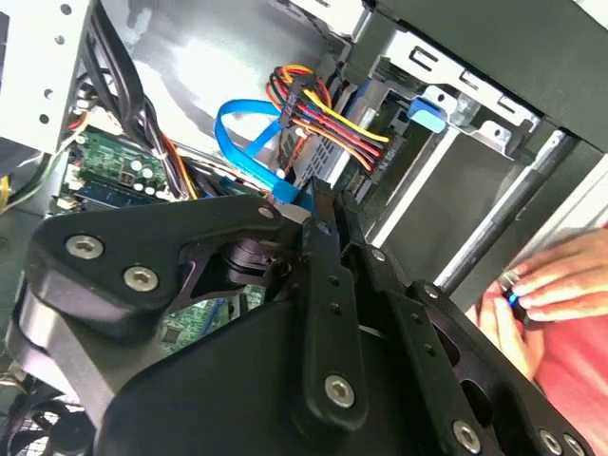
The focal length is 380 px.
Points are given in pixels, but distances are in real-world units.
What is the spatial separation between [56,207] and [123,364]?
307mm

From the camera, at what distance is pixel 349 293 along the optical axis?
92 mm

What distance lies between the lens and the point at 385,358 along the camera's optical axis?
3.46 inches

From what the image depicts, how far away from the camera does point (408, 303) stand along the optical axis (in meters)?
0.100

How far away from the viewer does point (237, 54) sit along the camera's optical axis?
290 mm

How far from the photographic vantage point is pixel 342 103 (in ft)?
0.709

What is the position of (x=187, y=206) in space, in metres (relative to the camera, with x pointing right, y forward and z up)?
(-0.030, 0.098, 0.005)

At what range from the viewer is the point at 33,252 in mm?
66

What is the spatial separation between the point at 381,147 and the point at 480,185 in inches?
3.45

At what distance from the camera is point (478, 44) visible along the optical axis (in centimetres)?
14.1

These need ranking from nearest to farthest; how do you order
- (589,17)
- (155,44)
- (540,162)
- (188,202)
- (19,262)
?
(188,202)
(589,17)
(540,162)
(155,44)
(19,262)

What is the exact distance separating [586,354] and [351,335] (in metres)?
0.654

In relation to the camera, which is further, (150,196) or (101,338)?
(150,196)

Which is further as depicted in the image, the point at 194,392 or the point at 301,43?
the point at 301,43

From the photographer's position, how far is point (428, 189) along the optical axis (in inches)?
11.06

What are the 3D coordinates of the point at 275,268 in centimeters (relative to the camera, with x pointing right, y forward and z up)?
(-0.9, 11.7, -1.3)

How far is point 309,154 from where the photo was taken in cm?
24.0

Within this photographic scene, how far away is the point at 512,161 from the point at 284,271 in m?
0.147

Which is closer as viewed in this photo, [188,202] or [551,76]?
[188,202]

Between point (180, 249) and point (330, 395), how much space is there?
4.5 centimetres

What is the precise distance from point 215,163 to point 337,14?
164 millimetres

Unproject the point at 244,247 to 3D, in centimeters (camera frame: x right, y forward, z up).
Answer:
(-1.7, 11.1, -0.6)

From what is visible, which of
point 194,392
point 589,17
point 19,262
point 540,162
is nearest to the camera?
point 194,392
